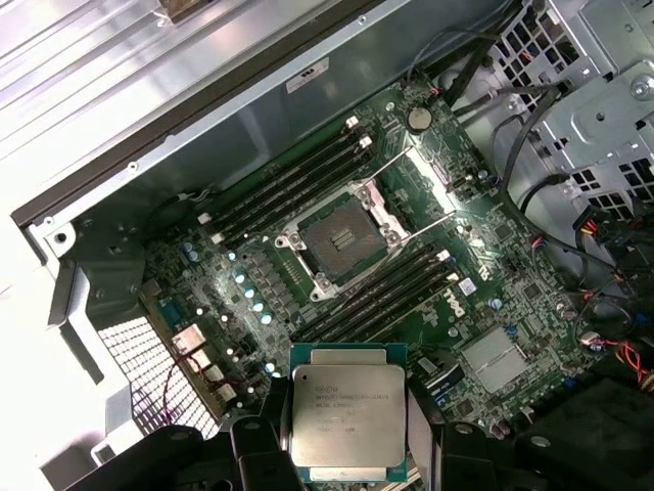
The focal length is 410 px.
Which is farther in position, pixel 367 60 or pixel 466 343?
pixel 466 343

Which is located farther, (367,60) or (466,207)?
(466,207)

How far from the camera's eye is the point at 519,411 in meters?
0.35

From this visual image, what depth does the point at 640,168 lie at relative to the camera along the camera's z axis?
29.3 cm

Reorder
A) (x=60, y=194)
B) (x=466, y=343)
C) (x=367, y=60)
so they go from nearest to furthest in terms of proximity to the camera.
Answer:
(x=60, y=194) < (x=367, y=60) < (x=466, y=343)

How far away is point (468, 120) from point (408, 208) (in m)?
0.10

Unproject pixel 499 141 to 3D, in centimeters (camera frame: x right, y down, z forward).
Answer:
(16.0, -10.2, 36.9)

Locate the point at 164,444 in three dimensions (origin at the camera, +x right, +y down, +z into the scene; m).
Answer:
(-0.039, 0.046, 0.096)

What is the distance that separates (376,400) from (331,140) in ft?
0.83

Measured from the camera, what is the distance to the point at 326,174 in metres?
0.35

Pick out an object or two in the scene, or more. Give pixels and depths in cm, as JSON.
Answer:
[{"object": "cpu", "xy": [342, 418], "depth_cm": 14.6}]

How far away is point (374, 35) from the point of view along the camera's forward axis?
0.755ft

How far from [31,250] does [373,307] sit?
245mm

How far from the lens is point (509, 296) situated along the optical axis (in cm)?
35.4

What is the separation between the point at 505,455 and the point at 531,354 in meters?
0.29

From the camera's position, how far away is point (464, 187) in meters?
0.35

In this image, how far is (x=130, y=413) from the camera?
20.1 centimetres

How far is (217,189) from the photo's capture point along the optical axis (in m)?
0.34
